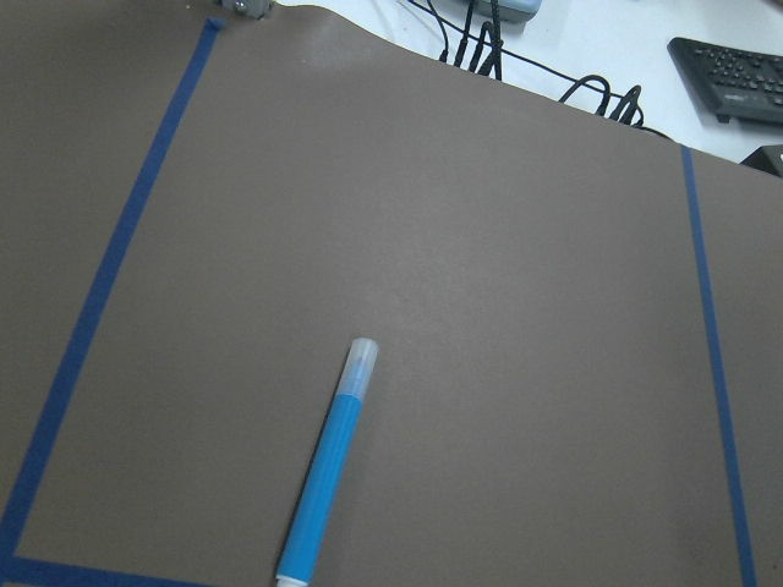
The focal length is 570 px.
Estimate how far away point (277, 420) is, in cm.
30.0
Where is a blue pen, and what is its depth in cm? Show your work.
Location: (306, 535)
Edges: (313, 459), (341, 467)
Span in pixels = √((341 - 313)² + (467 - 459)²) = 29 px
Real span ≈ 1.5 cm
Distance = focal length × real span / span in pixels = 570 × 1.5 / 29 = 29.5 cm
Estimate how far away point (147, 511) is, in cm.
26.5
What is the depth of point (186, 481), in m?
0.275
